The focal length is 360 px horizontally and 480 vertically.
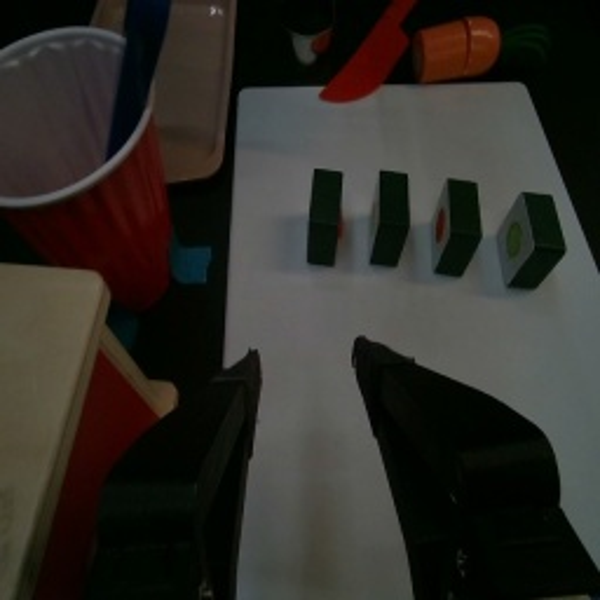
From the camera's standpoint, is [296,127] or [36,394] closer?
[36,394]

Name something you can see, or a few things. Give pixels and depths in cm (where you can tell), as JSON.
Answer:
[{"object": "white board", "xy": [467, 331], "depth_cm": 24.9}, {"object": "red cup", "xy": [97, 167]}, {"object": "orange toy", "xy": [458, 41], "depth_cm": 32.8}]

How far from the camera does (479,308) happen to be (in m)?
0.255

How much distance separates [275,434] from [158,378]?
84 millimetres

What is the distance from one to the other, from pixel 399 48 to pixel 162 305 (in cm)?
29.8

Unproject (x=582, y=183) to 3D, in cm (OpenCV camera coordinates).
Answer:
(23.7, -7.7, 30.1)

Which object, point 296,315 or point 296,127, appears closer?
point 296,315

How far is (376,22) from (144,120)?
303 millimetres

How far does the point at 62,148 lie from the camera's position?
230 millimetres

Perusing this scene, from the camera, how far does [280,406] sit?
0.230 m

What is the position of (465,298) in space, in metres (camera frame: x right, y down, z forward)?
(0.118, -0.004, 0.258)

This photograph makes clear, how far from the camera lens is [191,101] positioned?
33.5cm

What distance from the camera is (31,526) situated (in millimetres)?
110

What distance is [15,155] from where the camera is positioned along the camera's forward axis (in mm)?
206

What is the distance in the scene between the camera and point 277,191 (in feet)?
0.965

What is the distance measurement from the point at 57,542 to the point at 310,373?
148mm

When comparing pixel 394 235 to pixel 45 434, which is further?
pixel 394 235

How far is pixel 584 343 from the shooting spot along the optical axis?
9.69 inches
